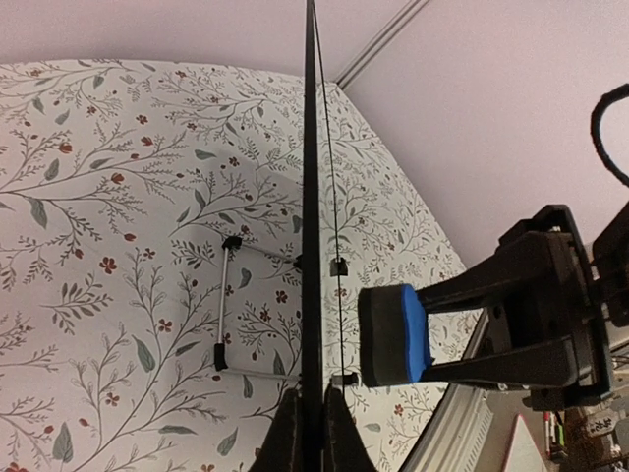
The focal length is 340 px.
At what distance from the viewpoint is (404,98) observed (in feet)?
2.672

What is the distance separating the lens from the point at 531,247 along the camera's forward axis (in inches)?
5.04

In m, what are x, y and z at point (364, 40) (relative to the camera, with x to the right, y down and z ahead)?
(0.138, -0.497, 0.773)

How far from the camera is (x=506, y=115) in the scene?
0.664 m

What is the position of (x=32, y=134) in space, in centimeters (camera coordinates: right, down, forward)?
(-31.1, -10.9, 27.4)

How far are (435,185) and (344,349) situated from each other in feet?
1.862

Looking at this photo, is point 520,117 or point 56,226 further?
point 520,117

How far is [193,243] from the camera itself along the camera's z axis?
35.0 centimetres

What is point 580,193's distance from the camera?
1.952 feet

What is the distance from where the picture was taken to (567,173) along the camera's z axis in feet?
1.986

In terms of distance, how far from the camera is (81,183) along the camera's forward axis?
0.294 metres

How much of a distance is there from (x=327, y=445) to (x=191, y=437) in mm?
244

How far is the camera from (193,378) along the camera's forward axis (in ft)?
0.902

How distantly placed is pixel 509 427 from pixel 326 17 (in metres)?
0.964

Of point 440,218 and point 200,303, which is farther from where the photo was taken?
point 440,218

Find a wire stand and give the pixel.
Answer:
[222, 303]

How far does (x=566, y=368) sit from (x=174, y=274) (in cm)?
32.4

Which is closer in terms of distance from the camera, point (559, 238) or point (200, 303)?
point (559, 238)

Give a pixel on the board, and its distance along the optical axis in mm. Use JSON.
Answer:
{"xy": [311, 197], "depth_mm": 120}
